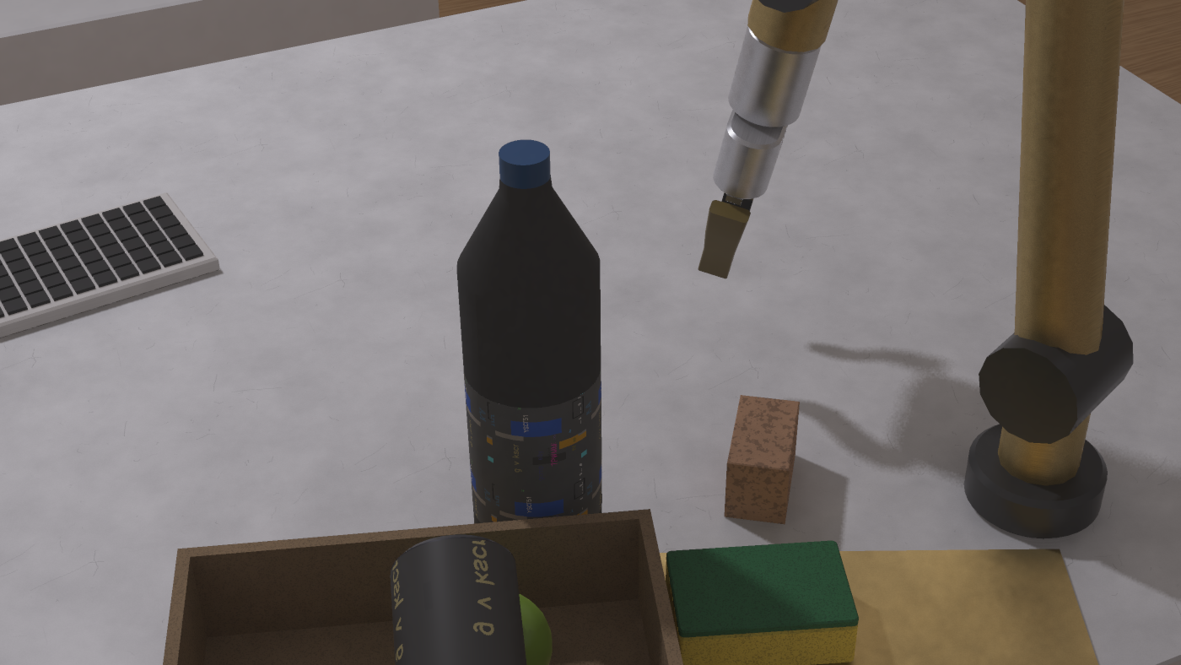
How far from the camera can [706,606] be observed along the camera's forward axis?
3.417ft

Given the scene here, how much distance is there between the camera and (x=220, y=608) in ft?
3.48

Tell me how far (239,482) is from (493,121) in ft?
1.85

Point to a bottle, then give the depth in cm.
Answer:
[531,349], 99.4 cm

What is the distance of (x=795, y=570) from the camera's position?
106.7 centimetres

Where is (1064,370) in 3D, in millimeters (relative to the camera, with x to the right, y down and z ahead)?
(306, 24, 1066)

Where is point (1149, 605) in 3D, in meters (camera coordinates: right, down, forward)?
(0.371, 0.181, 1.096)

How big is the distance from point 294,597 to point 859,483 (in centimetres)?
41.3

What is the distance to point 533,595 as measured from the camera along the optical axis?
108.5 centimetres

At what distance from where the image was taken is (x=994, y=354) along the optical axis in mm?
1095

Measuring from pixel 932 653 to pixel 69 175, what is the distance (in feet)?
3.09

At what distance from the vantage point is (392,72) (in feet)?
5.66

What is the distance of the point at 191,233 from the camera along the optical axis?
1.45m

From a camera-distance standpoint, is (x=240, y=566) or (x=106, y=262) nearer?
(x=240, y=566)

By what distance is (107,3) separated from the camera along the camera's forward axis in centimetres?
224.7

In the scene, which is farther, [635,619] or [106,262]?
[106,262]

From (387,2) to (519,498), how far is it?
57.50 inches

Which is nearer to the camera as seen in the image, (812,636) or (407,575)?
(407,575)
